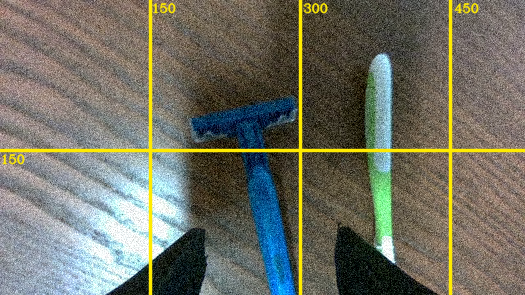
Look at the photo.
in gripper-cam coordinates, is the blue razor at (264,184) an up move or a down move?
Up.
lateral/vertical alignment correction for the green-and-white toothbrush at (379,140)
0.050 m right, 0.025 m up.
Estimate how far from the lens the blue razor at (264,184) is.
0.102 m.
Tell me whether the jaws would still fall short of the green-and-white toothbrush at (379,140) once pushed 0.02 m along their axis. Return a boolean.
True
